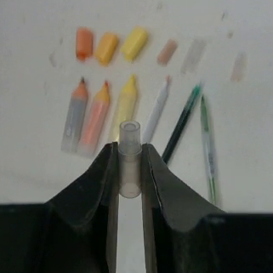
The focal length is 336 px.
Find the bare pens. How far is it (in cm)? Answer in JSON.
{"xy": [96, 115], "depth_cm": 43.5}
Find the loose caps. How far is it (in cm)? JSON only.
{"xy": [106, 47], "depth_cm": 45.2}
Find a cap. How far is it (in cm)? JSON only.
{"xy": [130, 137], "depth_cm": 13.8}
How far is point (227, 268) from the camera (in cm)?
3.1
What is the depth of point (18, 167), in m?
0.48
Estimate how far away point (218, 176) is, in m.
0.36
